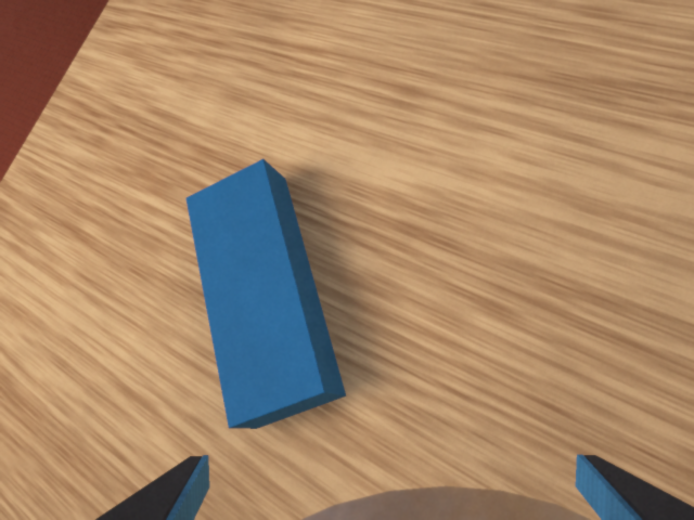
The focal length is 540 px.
1. Determine the distance from the spot at pixel 46,272 to the block at 261,300. Answer in millimeters. Tell me briefly.
Looks like 223 millimetres.
2. Estimate the distance between the camera and the block at 261,300. Answer in millimeters. Tell me briefly.
Looks like 310 millimetres.
3. Give me the depth of the spot at pixel 45,489. Answer in millimeters. Answer in a sentence.
I'd estimate 366 millimetres.
